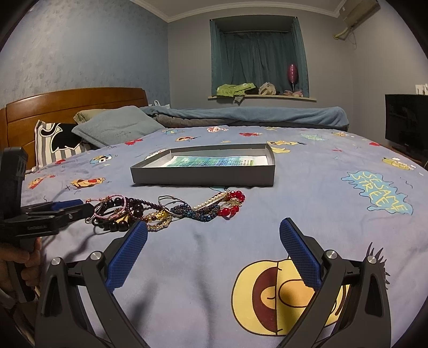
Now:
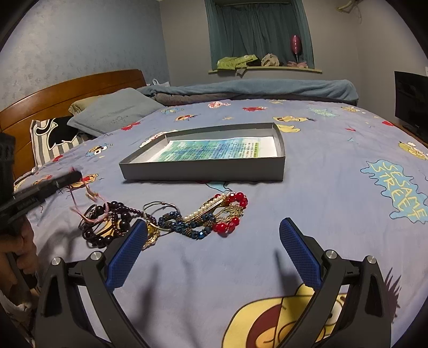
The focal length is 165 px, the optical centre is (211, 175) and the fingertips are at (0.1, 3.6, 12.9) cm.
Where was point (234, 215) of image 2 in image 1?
[235, 205]
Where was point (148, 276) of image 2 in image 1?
[162, 249]
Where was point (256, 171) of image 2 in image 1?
[251, 179]
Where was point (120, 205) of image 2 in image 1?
[132, 199]
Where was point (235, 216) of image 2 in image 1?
[236, 206]
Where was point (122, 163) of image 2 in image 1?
[133, 167]
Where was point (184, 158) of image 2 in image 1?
[192, 166]
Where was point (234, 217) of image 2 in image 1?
[235, 206]
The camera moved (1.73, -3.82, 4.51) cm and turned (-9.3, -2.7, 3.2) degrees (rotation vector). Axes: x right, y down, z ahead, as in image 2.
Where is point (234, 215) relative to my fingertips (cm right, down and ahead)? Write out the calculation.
Match in image 1: (235, 205)
Lens distortion: small
Corrected for the turn = (235, 205) rotated by (9.3, 2.7, -3.2) degrees = (243, 176)
Disparity in y = 176 - 215 = -39 px
Pixels from centre = 176 - 175 = 1 px
Depth = (focal length * move down - pixels from centre * move ahead) / disparity = (165 * (-3.82) - 1 * 4.51) / (-39) = (-630.3 - 4.51) / (-39) = -634.81 / (-39) = 16.3 cm
Right of the camera = (x - centre x) * depth / focal length = (234 - 211) * 16.3 / 165 = 2.3 cm
Down from the camera = (y - centre y) * depth / focal length = (215 - 175) * 16.3 / 165 = 4.0 cm
From the fingertips = (right, down, depth) - fingertips = (2.3, 4.0, 16.3) - (0.1, 3.6, 12.9) = (2.2, 0.4, 3.4) cm
Between the fingers? no
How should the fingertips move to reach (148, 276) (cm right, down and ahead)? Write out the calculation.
Match in image 1: (162, 249)
Lens distortion: too large to triangulate
Estimated depth: about 12.1 cm
Right of the camera: about -5.8 cm
Down from the camera: about 9.1 cm
From the fingertips = (right, down, depth) - fingertips = (-5.8, 9.1, 12.1) - (0.1, 3.6, 12.9) = (-5.9, 5.5, -0.8) cm
Between the fingers? no
